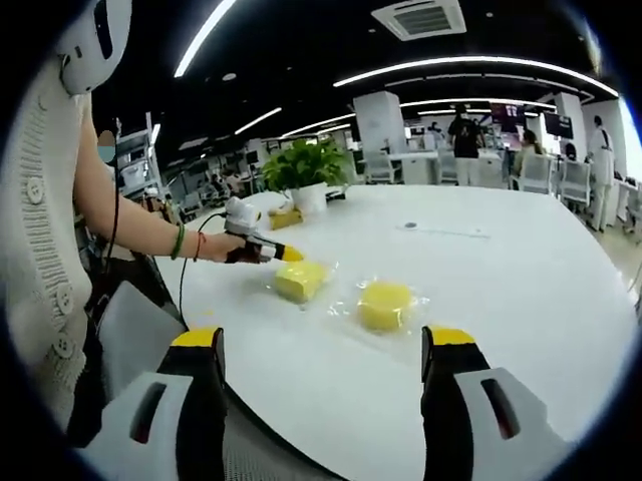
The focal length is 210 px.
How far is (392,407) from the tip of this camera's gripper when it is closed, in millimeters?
151

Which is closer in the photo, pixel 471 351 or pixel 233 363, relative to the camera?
pixel 471 351

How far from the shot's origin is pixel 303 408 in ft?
0.611

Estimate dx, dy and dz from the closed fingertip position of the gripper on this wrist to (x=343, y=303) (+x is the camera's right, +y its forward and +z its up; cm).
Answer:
(2.6, 22.9, -6.0)

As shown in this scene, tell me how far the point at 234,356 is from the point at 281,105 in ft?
18.202

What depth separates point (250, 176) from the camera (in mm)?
5285

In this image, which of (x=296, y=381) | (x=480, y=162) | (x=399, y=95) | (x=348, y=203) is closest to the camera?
(x=296, y=381)

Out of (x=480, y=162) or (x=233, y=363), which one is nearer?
(x=233, y=363)

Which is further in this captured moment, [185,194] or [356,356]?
[185,194]

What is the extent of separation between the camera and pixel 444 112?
447.0cm

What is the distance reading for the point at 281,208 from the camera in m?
0.826

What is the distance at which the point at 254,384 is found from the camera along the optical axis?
0.224m

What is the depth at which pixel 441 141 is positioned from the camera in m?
4.544

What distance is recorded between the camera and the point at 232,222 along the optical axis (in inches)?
15.92

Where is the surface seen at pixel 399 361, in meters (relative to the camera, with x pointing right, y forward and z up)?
(0.098, 0.223, -0.158)

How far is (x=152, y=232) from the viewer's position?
0.996 ft

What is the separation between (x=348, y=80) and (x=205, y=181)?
4335 millimetres

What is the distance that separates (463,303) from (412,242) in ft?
0.817

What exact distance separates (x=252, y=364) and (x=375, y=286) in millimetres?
225

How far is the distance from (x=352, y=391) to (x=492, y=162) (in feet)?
10.488

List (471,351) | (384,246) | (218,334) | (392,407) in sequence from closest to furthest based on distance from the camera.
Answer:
(471,351) → (218,334) → (392,407) → (384,246)

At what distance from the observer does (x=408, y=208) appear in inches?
29.12

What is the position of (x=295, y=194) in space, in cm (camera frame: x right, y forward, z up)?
(-11.0, 85.0, 17.2)

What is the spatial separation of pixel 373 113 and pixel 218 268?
534.2 cm

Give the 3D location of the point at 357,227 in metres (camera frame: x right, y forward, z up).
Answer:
(0.112, 0.668, 0.029)

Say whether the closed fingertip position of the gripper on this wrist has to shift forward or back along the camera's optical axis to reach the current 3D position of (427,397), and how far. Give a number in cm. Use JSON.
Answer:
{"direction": "back", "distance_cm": 6.8}

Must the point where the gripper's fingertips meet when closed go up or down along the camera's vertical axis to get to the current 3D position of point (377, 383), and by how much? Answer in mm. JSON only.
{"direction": "down", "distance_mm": 119}
